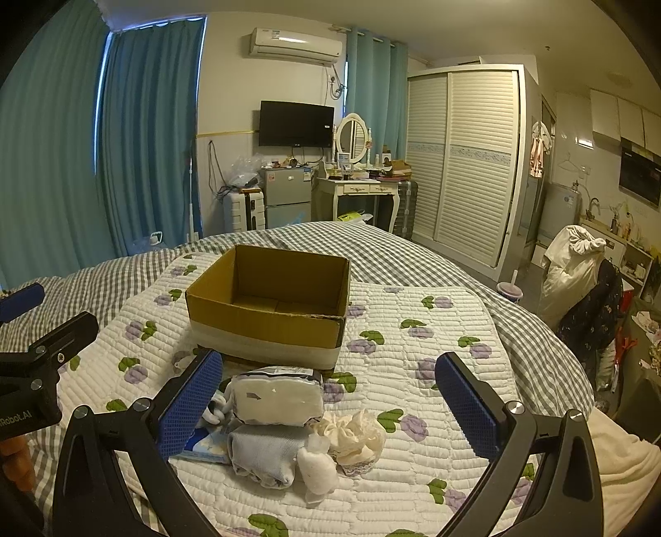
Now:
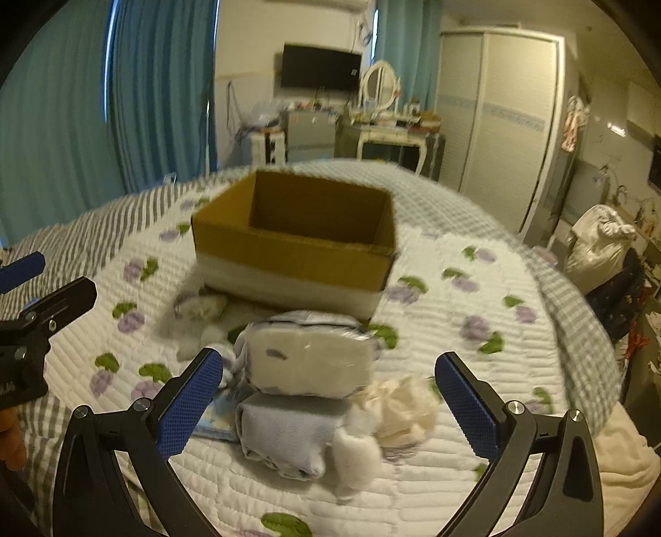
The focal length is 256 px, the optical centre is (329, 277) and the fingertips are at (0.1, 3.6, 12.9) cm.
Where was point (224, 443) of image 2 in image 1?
[219, 465]
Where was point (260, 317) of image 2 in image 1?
[242, 370]
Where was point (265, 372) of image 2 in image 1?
[246, 409]
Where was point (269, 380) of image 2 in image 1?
[249, 414]
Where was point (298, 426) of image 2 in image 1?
[272, 447]
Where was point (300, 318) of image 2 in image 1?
[270, 371]
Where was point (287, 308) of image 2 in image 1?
[264, 364]
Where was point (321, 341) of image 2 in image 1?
[283, 386]
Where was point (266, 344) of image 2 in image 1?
[245, 389]
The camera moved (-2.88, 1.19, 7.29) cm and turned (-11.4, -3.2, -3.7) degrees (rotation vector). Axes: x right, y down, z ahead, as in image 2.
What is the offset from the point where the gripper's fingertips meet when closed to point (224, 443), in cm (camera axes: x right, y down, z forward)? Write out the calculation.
In image 1: (219, 465)
Lens distortion: too large to triangulate
Depth ≈ 16.6 cm
Right of the camera ≈ -8.7 cm
Down from the camera ≈ 13.8 cm
From the fingertips = (right, down, depth) − fingertips = (-8.7, 13.8, 16.6) − (0.1, 3.6, 12.9) = (-8.8, 10.2, 3.7) cm
Would closing now pinch that exact spot? no
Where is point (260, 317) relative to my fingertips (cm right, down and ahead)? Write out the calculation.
In image 1: (242, 370)
Lens distortion: small
With the camera's turn undone = (242, 370) rotated by (11.4, 3.2, 3.7) degrees = (258, 310)
Disparity in y = 310 − 317 = -7 px, too small to triangulate
Depth ≈ 29.2 cm
Right of the camera ≈ -8.2 cm
Down from the camera ≈ 4.7 cm
From the fingertips = (right, down, depth) − fingertips = (-8.2, 4.7, 29.2) − (0.1, 3.6, 12.9) = (-8.3, 1.1, 16.3) cm
Would closing now pinch that exact spot? no
